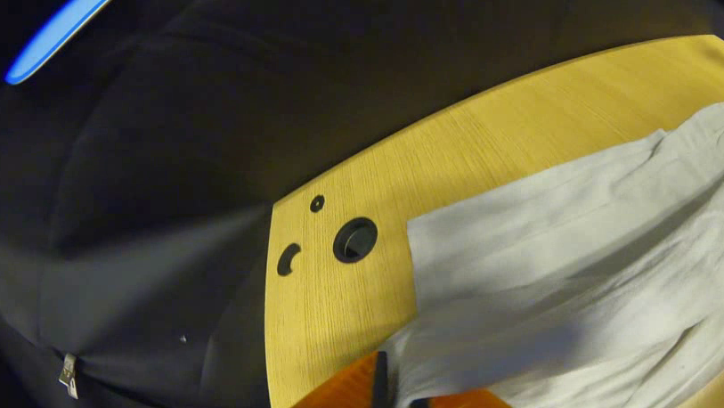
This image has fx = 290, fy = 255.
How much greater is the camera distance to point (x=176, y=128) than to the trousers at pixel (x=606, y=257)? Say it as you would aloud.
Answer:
Three inches.
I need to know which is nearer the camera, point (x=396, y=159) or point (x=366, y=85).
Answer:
Point (x=366, y=85).
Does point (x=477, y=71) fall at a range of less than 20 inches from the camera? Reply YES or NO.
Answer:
YES.
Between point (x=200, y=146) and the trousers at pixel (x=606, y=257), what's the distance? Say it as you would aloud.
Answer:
Fifteen inches.
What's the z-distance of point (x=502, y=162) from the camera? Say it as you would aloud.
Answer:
Ten inches.
